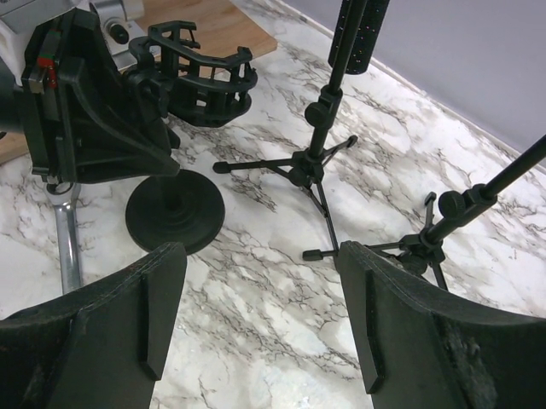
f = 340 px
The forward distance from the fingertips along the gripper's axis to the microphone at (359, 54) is 21.5 cm.
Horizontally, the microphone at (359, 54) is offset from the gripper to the right.
